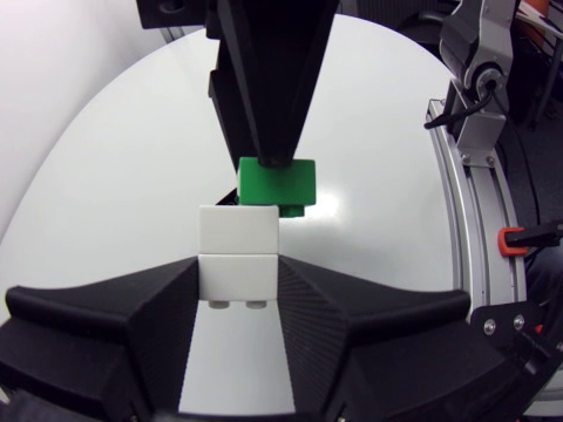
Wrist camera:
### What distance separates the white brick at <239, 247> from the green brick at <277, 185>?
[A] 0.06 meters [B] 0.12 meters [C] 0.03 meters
C

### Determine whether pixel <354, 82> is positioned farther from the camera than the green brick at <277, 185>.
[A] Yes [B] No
A

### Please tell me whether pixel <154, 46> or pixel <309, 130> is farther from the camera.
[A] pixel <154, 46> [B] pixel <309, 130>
A

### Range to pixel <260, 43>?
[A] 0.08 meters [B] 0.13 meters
A

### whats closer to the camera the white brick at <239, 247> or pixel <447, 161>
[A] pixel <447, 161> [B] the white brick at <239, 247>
B

